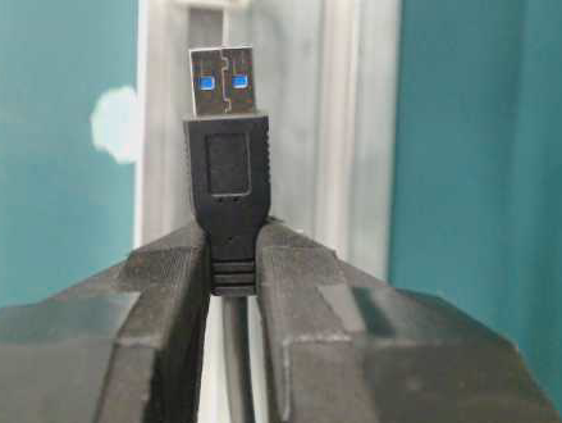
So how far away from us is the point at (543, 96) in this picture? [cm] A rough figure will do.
About 23 cm.
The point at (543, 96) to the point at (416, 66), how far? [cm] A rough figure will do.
Estimated: 4 cm.
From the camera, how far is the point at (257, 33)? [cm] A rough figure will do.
About 20 cm from the camera.
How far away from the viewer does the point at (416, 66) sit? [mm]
About 220 mm from the camera.
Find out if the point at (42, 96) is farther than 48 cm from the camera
Nope
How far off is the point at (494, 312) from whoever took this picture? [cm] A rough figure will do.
It's roughly 23 cm from the lens.
